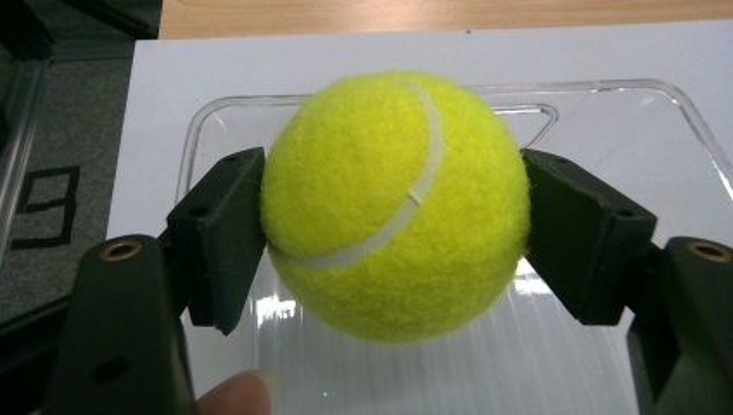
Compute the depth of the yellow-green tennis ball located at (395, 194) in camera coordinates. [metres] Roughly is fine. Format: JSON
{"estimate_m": 0.08}

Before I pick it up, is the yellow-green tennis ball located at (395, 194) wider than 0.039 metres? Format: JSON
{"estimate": true}

